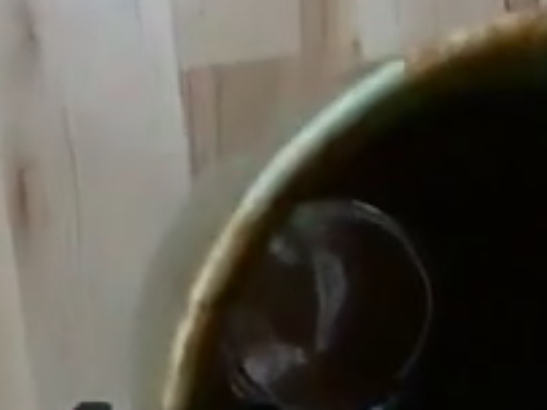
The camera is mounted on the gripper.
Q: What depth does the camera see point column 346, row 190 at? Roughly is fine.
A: About 20 centimetres
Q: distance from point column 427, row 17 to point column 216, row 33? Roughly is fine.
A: About 5 centimetres
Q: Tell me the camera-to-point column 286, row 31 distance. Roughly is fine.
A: About 21 centimetres
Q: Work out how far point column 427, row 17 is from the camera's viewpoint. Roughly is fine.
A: About 22 centimetres
